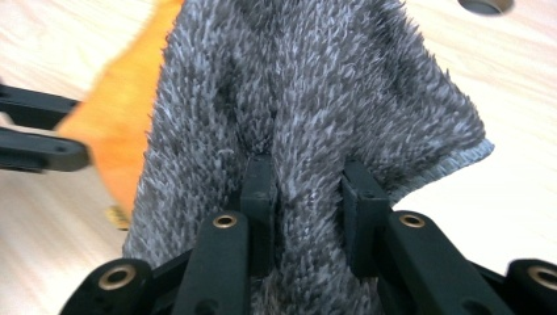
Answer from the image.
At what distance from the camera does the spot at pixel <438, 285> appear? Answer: 5 cm
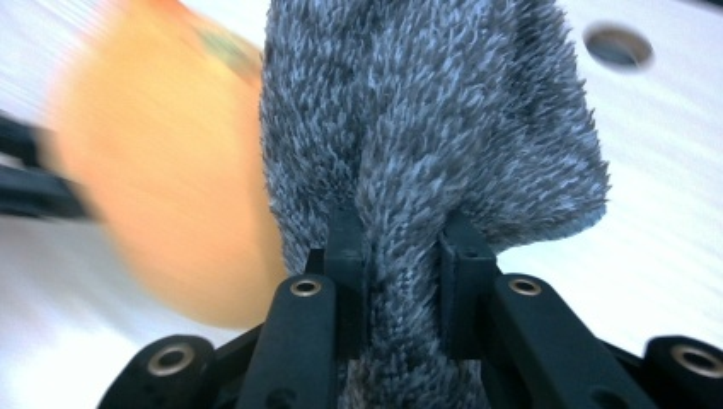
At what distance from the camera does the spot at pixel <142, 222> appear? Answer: 14 cm
